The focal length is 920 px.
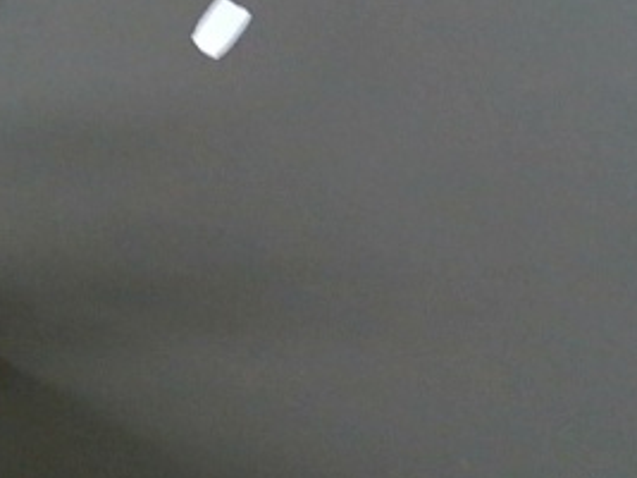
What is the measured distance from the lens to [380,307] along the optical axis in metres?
0.520

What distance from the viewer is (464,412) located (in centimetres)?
54.5

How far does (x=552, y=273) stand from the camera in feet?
1.676

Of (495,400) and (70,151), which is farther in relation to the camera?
(495,400)

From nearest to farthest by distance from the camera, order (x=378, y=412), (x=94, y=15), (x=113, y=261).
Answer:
(x=94, y=15) → (x=113, y=261) → (x=378, y=412)

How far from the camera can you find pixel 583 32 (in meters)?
0.460

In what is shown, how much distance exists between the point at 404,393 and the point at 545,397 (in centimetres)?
8.3

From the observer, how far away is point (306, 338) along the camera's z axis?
20.78 inches

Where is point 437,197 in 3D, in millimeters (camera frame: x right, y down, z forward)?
(64, -23, 495)

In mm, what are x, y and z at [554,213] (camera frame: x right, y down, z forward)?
(128, -14, 498)

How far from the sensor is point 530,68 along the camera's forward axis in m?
0.468

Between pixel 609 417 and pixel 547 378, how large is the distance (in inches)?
1.84

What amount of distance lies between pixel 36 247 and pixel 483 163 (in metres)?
0.247

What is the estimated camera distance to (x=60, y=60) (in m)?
0.470

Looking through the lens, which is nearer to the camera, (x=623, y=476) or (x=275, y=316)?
(x=275, y=316)

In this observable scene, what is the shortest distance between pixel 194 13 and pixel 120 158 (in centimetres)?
8.8

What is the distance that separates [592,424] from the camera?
547mm

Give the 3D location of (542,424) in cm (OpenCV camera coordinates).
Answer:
(13.3, 10.9, 54.8)

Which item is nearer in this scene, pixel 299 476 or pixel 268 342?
pixel 268 342

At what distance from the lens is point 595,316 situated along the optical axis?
521 millimetres

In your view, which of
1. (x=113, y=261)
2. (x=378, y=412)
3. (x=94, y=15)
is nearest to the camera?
(x=94, y=15)
